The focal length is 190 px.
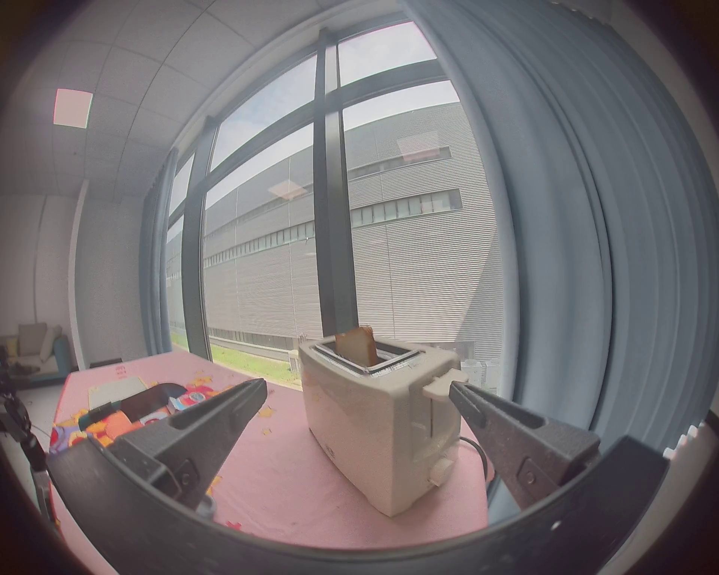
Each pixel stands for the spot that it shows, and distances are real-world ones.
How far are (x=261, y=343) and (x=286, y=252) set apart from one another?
1.789 ft

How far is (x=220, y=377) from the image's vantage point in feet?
1.546

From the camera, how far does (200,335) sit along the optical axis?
127.6 cm

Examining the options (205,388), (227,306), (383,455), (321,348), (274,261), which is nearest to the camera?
(383,455)

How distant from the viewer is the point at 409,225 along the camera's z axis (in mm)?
653

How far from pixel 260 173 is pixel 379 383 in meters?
1.278

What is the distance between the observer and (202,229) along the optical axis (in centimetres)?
132.7

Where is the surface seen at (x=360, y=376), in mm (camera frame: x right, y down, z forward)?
(0, 85, 173)

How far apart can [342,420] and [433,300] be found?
53.0 centimetres

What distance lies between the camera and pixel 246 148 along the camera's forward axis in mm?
1003

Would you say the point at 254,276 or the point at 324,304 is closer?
the point at 324,304

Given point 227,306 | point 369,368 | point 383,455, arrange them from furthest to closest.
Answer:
1. point 227,306
2. point 369,368
3. point 383,455

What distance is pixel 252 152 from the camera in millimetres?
1026

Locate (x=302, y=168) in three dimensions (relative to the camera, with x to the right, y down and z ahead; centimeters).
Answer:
(-28.6, -57.8, 84.7)

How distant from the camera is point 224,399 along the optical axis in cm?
6.3

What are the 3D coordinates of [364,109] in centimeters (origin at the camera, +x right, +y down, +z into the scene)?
(1.6, -79.1, 68.7)

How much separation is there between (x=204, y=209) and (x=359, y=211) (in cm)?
148.2

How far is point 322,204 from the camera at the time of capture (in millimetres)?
687

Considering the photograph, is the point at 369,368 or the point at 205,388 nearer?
the point at 369,368

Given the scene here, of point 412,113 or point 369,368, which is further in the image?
point 412,113

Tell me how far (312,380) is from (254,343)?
1014mm

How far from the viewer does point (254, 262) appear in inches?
39.77

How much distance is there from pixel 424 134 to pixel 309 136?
0.583 metres
